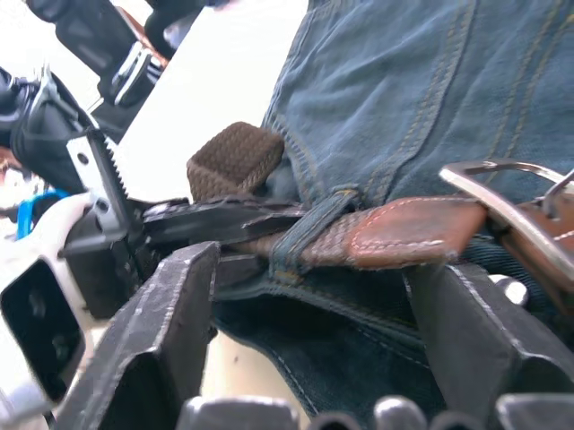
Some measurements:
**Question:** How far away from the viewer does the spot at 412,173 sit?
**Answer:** 6.3 inches.

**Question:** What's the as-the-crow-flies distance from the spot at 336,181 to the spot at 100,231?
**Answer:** 4.5 inches.

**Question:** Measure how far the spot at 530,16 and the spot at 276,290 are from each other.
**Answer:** 6.3 inches.

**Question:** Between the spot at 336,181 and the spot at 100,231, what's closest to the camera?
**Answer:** The spot at 100,231.

